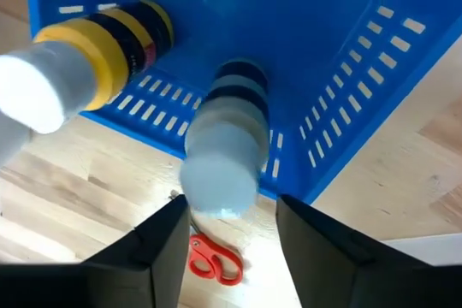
range to the white cap at (x=39, y=78) from gripper tips	0.079 m
the blue basket at (x=346, y=52) side relative to gripper (left/right)	Right
required lateral move for the red scissors at (x=209, y=251)	Left
fingertip plane to the blue basket at (x=346, y=52)	0.057 m
gripper advance needed to reach the red scissors at (x=209, y=251)	0.122 m
EE-frame vertical error the red scissors at (x=209, y=251)	Down 0.121 m
